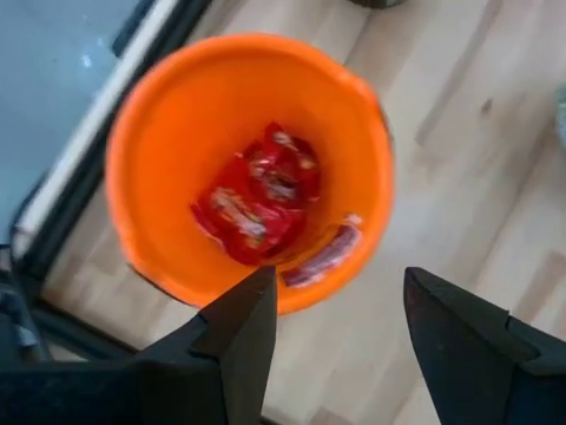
Operator: how should u move the fingers to reach the round orange plastic bucket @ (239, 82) (side, height, depth)
(1) 6 cm left, then 5 cm down, then 17 cm forward
(2) 6 cm right, then 5 cm down, then 17 cm forward
(3) 6 cm left, then 5 cm up, then 17 cm forward
(4) 6 cm right, then 5 cm up, then 17 cm forward
Robot: 3
